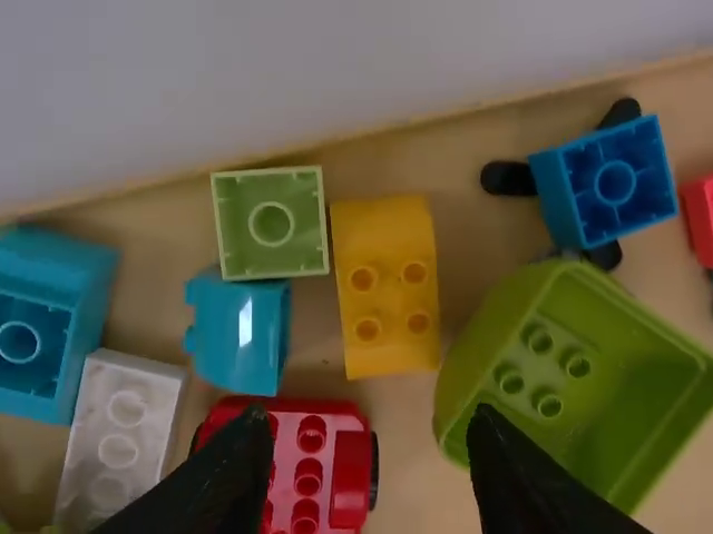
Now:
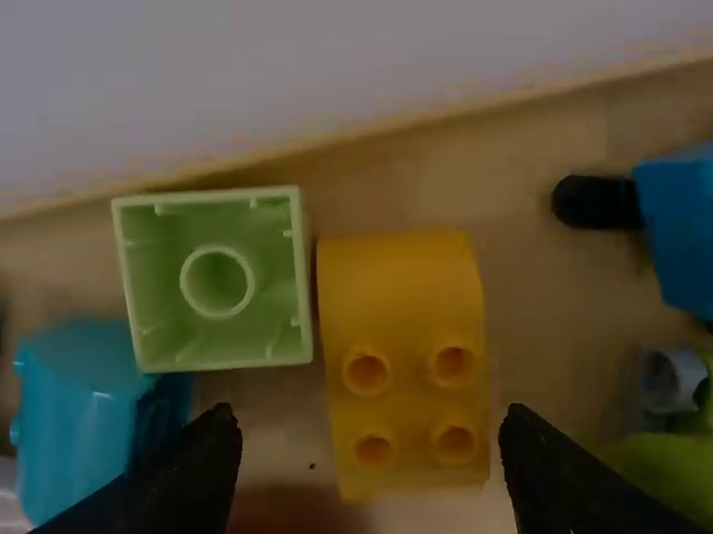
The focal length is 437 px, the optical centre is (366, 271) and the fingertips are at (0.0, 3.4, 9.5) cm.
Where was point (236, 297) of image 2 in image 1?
[282, 233]
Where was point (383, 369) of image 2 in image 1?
[372, 277]
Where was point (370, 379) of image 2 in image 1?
[364, 283]
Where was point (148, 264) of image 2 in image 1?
[229, 213]
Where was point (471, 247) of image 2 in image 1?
[428, 206]
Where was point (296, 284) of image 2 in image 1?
[320, 225]
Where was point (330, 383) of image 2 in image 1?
[339, 289]
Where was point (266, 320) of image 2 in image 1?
[301, 249]
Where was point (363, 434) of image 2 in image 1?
[361, 320]
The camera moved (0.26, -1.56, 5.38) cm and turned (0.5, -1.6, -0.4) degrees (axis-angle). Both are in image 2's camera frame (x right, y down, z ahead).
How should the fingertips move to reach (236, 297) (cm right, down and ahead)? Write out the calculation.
In image 1: (282, 233)
Lens distortion: small
With the camera's turn undone = (282, 233) rotated by (-0.5, 1.6, 0.4) degrees = (295, 236)
Shift in y = 236 - 297 = -61 px
Pixels from centre = 236 - 271 = -35 px
Depth = (focal length * move down - pixels from centre * move ahead) / shift = (437 * (-1.56) - (-35) * 5.38) / (-61) = (-681.72 - (-188.3)) / (-61) = -493.42 / (-61) = 8.1 cm
Right of the camera = (x - centre x) * depth / focal length = (236 - 366) * 8.1 / 437 = -2.4 cm
Down from the camera = (y - centre y) * depth / focal length = (297 - 271) * 8.1 / 437 = 0.5 cm
From the fingertips = (right, down, depth) - fingertips = (-2.4, 0.5, 8.1) - (0.0, 3.4, 9.5) = (-2.4, -2.9, -1.4) cm
Would closing now pinch that exact spot? no
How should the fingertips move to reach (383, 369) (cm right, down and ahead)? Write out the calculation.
In image 1: (372, 277)
Lens distortion: small
With the camera's turn undone = (372, 277) rotated by (-0.5, 1.6, 0.4) degrees = (384, 281)
Shift in y = 281 - 369 = -88 px
Pixels from centre = 281 - 271 = 10 px
Depth = (focal length * move down - pixels from centre * move ahead) / shift = (437 * (-1.56) - 10 * 5.38) / (-88) = (-681.72 - 53.8) / (-88) = -735.52 / (-88) = 8.4 cm
Right of the camera = (x - centre x) * depth / focal length = (383 - 366) * 8.4 / 437 = 0.3 cm
Down from the camera = (y - centre y) * depth / focal length = (369 - 271) * 8.4 / 437 = 1.9 cm
From the fingertips = (right, down, depth) - fingertips = (0.3, 1.9, 8.4) - (0.0, 3.4, 9.5) = (0.3, -1.5, -1.1) cm
Would closing now pinch that exact spot? no
